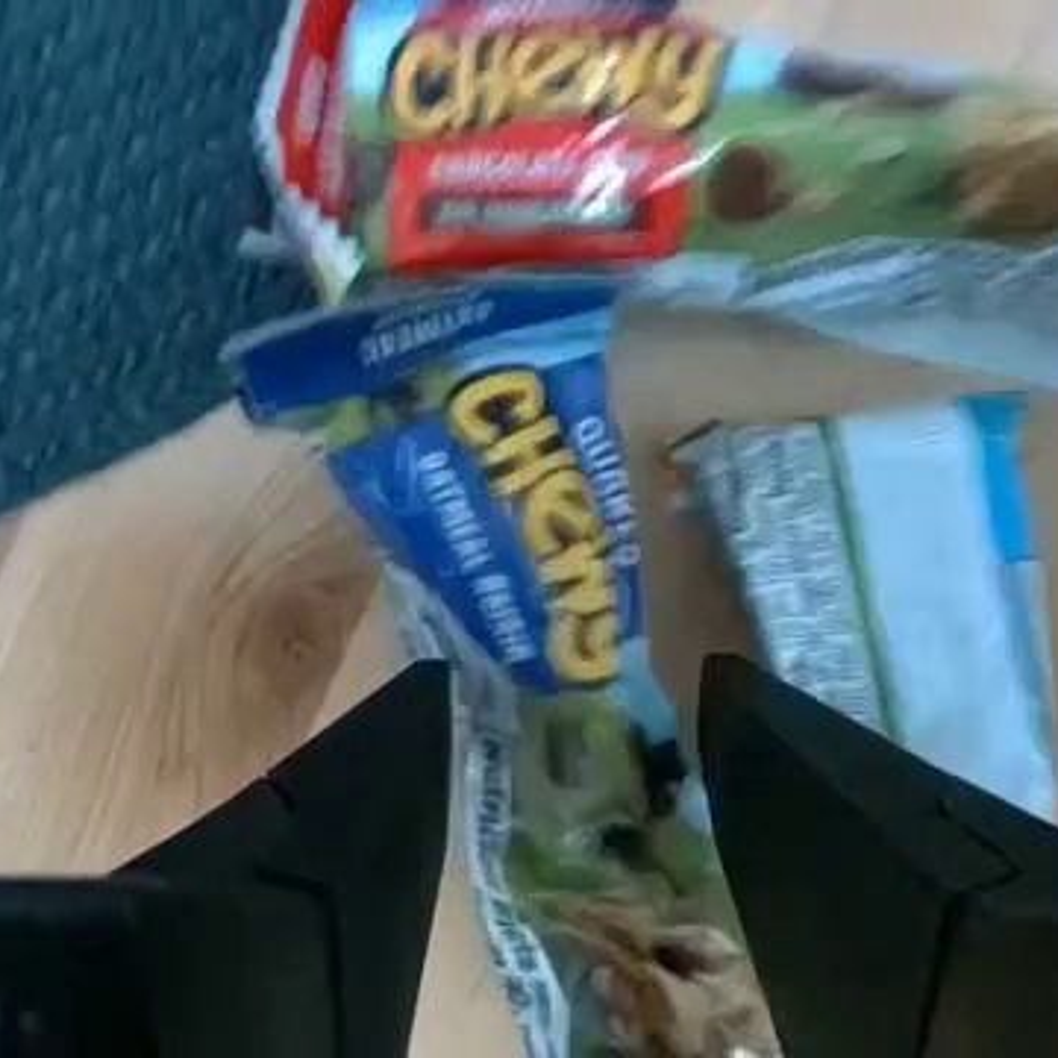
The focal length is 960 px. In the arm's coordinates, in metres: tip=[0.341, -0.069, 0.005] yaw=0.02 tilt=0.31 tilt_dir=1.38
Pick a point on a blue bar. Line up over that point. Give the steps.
Blue bar: at (533, 559)
Spot straight below the gripper: (582, 704)
Offset right in the image: about -0.007 m
Offset up in the image: about 0.018 m
Image right, in the arm's axes = (cos(yaw), sin(yaw)) = (cos(0.02), sin(0.02)) = (1.000, 0.020)
Image up, in the arm's axes = (-sin(yaw), cos(yaw)) = (-0.020, 1.000)
Move = offset right * image right + offset up * image up = -0.007 * (1.000, 0.020) + 0.018 * (-0.020, 1.000) = (-0.007, 0.018) m
Target = tip + move = (0.341, -0.069) + (-0.007, 0.018) = (0.334, -0.051) m
Length of the move = sqrt((-0.007)^2 + 0.018^2) = 0.019 m
Lined up before the move (within 0.02 m)? 0.019 < 0.02, so yes
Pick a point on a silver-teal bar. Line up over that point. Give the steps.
Silver-teal bar: at (874, 589)
Spot straight below the gripper: (582, 704)
Offset right in the image: about 0.026 m
Offset up in the image: about 0.015 m
Image right, in the arm's axes = (cos(yaw), sin(yaw)) = (cos(0.02), sin(0.02)) = (1.000, 0.020)
Image up, in the arm's axes = (-sin(yaw), cos(yaw)) = (-0.020, 1.000)
Move = offset right * image right + offset up * image up = 0.026 * (1.000, 0.020) + 0.015 * (-0.020, 1.000) = (0.026, 0.016) m
Target = tip + move = (0.341, -0.069) + (0.026, 0.016) = (0.367, -0.053) m
Length of the move = sqrt(0.026^2 + 0.016^2) = 0.031 m
Lined up before the move (within 0.02 m)? 0.031 >= 0.02, so no
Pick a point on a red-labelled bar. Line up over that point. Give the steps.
Red-labelled bar: at (518, 119)
Spot straight below the gripper: (582, 704)
Offset right in the image: about -0.009 m
Offset up in the image: about 0.062 m
Image right, in the arm's axes = (cos(yaw), sin(yaw)) = (cos(0.02), sin(0.02)) = (1.000, 0.020)
Image up, in the arm's axes = (-sin(yaw), cos(yaw)) = (-0.020, 1.000)
Move = offset right * image right + offset up * image up = -0.009 * (1.000, 0.020) + 0.062 * (-0.020, 1.000) = (-0.010, 0.062) m
Target = tip + move = (0.341, -0.069) + (-0.010, 0.062) = (0.331, -0.007) m
Length of the move = sqrt((-0.010)^2 + 0.062^2) = 0.063 m
Lined up before the move (within 0.02 m)? 0.063 >= 0.02, so no
